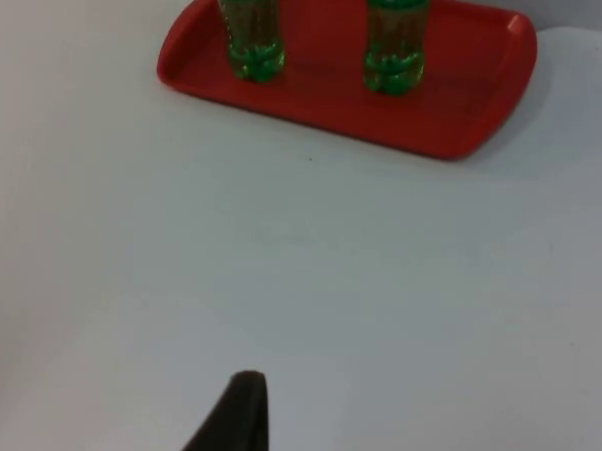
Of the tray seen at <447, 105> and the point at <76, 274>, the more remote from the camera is the tray seen at <447, 105>.
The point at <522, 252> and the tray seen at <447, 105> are 190 mm apart.
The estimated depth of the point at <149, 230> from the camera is 532 mm.
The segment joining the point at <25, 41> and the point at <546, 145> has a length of 599 mm.
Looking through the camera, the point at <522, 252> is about 494 mm away.
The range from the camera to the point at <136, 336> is 460 mm.
